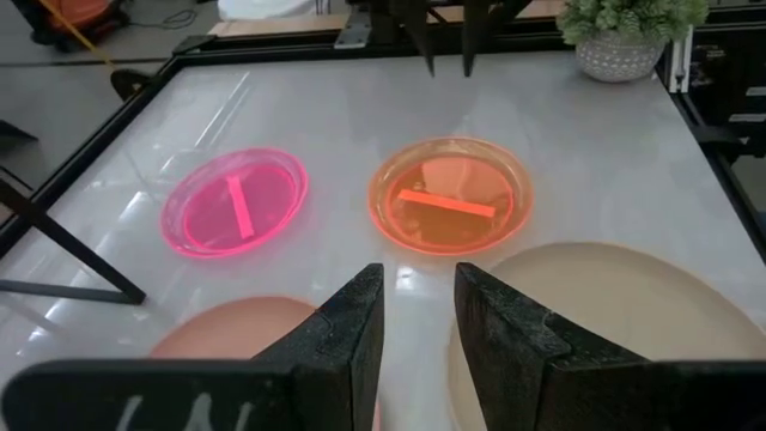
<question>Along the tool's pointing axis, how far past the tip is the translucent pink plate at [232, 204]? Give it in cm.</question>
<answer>30.4 cm</answer>
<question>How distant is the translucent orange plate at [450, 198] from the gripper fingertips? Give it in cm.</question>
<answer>28.1 cm</answer>
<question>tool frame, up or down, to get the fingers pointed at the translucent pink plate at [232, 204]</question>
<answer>Down</answer>
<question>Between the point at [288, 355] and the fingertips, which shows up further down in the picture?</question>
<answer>The point at [288, 355]</answer>
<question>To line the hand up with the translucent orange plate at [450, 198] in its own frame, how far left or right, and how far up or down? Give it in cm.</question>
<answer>Right by 5.3 cm, down by 5.5 cm</answer>
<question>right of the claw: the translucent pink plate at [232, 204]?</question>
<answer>Nope</answer>
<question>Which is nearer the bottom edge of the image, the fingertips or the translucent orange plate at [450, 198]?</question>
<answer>The fingertips</answer>
